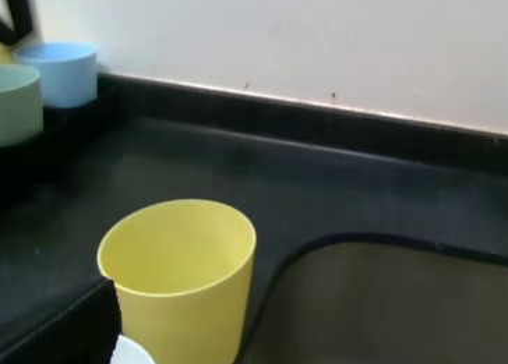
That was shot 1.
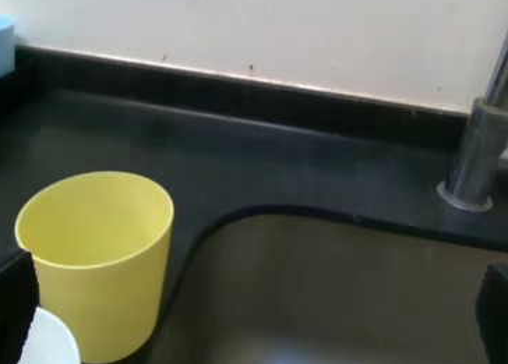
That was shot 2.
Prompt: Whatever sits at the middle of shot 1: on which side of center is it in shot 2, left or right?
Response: Left

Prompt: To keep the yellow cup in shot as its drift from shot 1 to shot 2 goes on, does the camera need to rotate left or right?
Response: Left

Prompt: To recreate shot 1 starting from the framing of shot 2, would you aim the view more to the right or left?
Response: Left

